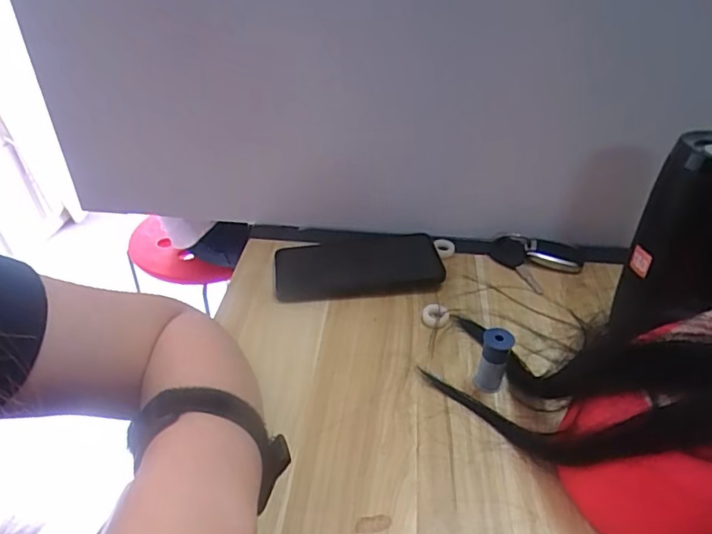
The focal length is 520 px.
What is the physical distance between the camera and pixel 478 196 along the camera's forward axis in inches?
19.57

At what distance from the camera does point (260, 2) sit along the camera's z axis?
229 mm

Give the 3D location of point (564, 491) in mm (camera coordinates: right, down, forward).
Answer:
(134, 145, 336)

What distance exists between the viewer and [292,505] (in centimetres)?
33.0

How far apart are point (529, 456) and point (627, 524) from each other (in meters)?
0.07

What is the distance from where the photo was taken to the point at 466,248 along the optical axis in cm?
55.0

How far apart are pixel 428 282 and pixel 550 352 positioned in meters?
0.12

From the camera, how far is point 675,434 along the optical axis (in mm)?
269

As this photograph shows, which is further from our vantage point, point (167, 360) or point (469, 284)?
point (469, 284)

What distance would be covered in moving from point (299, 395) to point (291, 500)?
8.2 centimetres

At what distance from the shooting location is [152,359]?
1.022ft

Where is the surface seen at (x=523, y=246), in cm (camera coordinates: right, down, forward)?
(17.1, -2.1, 53.3)

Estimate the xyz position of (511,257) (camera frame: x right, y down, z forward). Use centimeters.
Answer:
(15.9, -1.0, 53.5)

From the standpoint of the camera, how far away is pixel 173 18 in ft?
1.09

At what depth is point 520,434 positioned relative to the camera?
36.8 cm

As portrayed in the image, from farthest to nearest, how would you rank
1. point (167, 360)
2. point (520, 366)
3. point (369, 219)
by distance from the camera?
point (369, 219)
point (520, 366)
point (167, 360)

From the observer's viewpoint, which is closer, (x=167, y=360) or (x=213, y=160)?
(x=167, y=360)

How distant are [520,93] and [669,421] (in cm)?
20.7

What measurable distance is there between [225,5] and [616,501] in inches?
13.58

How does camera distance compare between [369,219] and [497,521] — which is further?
[369,219]

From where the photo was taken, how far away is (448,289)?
0.50 metres

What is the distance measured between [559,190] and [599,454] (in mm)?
268

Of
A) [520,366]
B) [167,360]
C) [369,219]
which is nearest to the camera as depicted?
[167,360]
